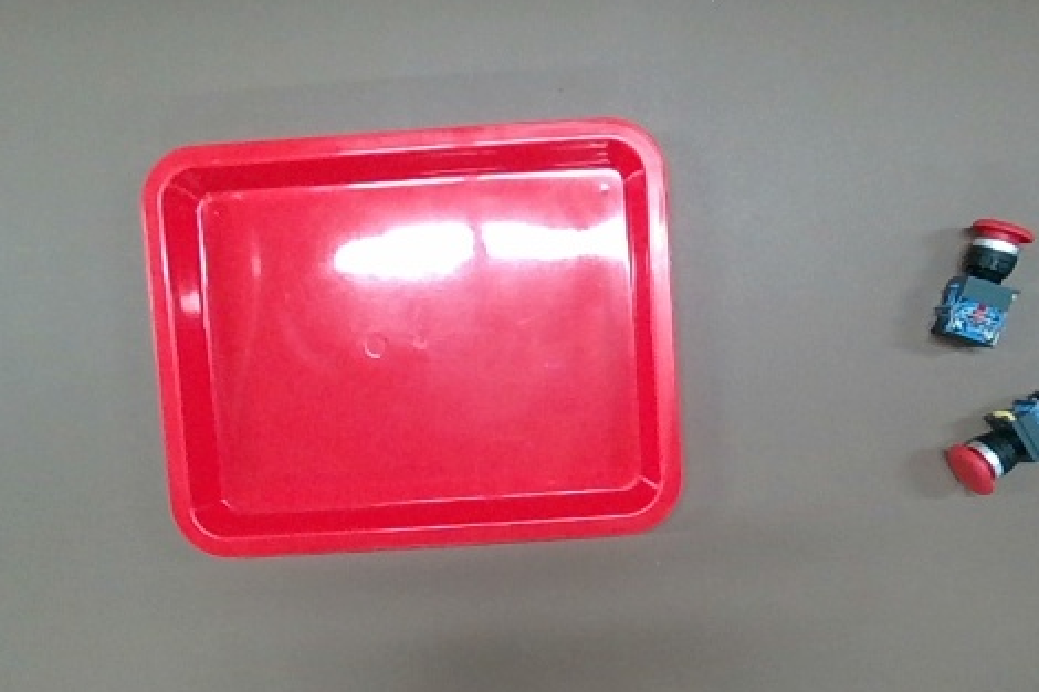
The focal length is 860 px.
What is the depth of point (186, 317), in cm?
55.6
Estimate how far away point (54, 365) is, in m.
0.574
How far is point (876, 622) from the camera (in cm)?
59.0
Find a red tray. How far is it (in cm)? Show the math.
Pixel: (412, 326)
Edges: (157, 354), (671, 322)
Size in the image = sqrt((671 - 157)^2 + (354 - 322)^2) = 515 px
Actual size: about 32.9 cm
Depth = focal length * actual size / size in the image = 860 * 32.9 / 515 = 54.9 cm
